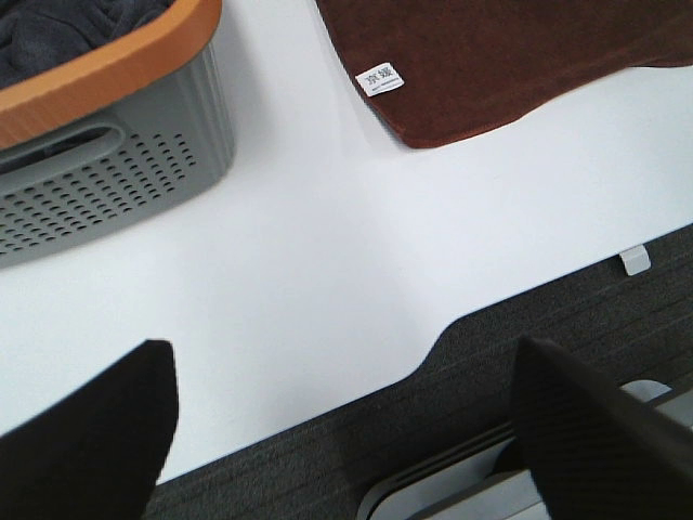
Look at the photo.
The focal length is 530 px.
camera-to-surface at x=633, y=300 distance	1134 mm
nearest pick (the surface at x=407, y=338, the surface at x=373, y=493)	the surface at x=407, y=338
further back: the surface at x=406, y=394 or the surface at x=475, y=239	the surface at x=406, y=394
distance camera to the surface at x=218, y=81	319 mm
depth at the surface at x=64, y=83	219 mm
